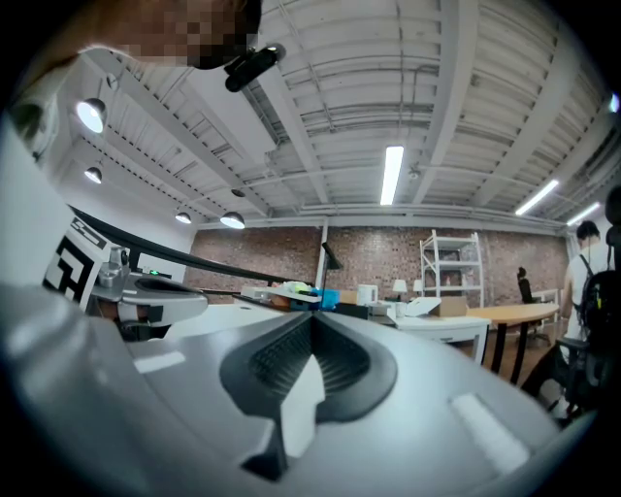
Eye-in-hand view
Is the spot at pixel (x=331, y=216) nearer the camera than the spot at pixel (x=388, y=268), or is it the reverse? spot at pixel (x=388, y=268)
Camera distance of the spot at pixel (x=379, y=253) in metres? Just the number. 2.93
Estimate how far from the lens the spot at pixel (x=347, y=182) is. [metres] Just the number. 2.82
Which is farther from the spot the photo was taken from, the spot at pixel (x=249, y=128) or the spot at pixel (x=439, y=200)? spot at pixel (x=439, y=200)
depth from camera for the spot at pixel (x=283, y=255)
[metres] Just the number. 3.68
